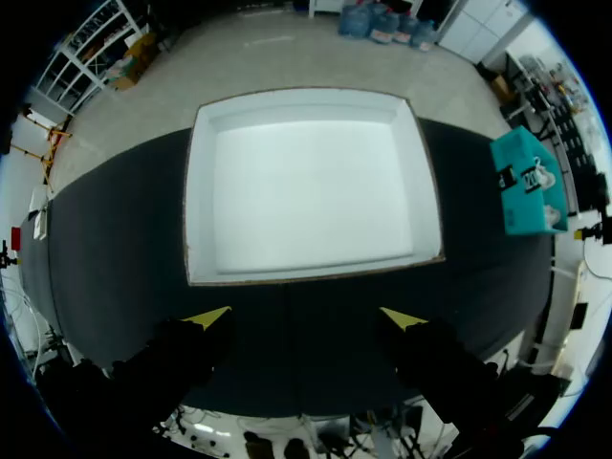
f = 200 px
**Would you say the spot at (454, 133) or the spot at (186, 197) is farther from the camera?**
The spot at (454, 133).

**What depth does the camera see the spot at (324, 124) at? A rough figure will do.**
36 cm.

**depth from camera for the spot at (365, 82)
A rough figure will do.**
35 cm.

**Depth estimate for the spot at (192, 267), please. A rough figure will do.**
25 cm.

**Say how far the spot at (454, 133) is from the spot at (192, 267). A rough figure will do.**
65 cm.

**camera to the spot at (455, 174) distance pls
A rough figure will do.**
37 cm.

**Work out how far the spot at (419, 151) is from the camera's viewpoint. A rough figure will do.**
28 cm.

